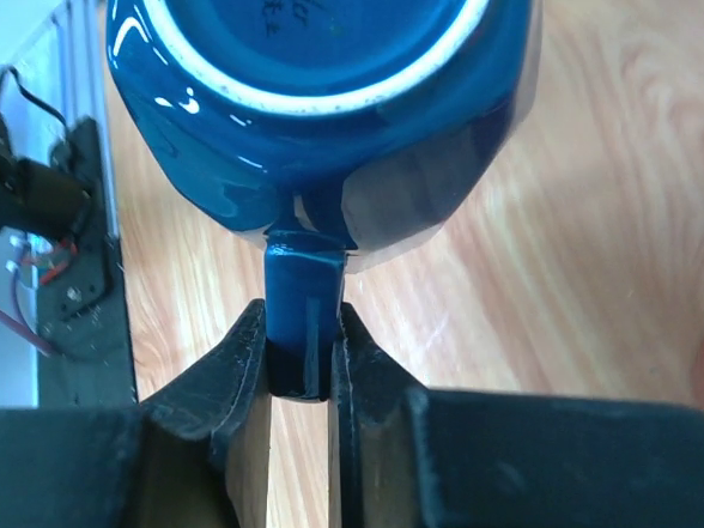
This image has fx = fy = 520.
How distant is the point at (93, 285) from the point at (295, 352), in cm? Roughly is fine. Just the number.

37

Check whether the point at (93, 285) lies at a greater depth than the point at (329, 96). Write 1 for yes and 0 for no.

1

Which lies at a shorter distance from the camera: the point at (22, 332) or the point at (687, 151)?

point at (687, 151)

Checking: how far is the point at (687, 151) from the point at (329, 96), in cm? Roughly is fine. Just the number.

23

